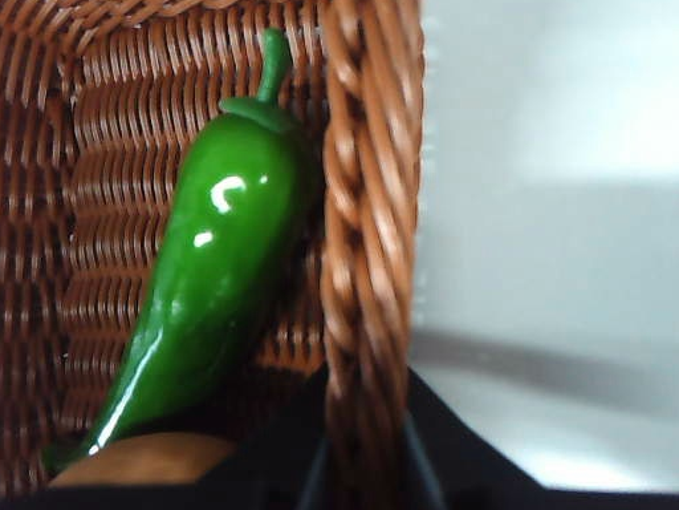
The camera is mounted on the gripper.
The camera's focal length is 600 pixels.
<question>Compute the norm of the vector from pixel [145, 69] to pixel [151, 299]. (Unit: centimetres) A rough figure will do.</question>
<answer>around 9cm</answer>
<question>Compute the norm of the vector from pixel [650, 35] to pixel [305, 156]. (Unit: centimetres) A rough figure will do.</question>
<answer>around 9cm</answer>
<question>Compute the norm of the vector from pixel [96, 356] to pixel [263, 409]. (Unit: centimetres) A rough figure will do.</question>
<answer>around 7cm</answer>
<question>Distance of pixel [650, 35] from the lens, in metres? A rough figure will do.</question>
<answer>around 0.15m</answer>
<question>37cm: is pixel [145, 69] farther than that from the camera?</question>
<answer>no</answer>
